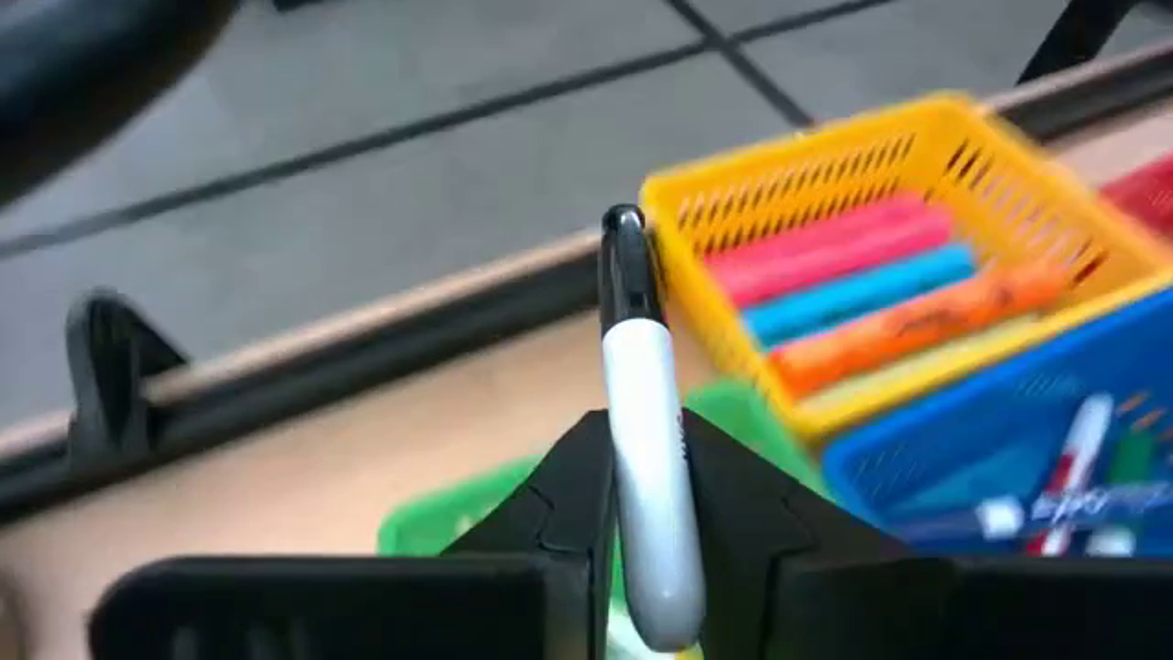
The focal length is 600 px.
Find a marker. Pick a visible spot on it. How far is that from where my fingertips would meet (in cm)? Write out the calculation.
Where the fingertips would meet: at (645, 439), depth ≈ 11.0 cm
Marker: at (640, 422), depth ≈ 9.0 cm
Forward = object depth - fingertip depth = 9.0 - 11.0 = -2.0 cm
Right of the fingertips ≈ -0.3 cm
Down from the fingertips ≈ -0.6 cm
Straight-line distance = √(forward² + right² + down²) = √((-2.0)² + (-0.3)² + (-0.6)²) = 2.1 cm
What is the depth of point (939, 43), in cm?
188.9
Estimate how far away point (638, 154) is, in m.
1.602
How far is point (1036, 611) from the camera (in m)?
0.036
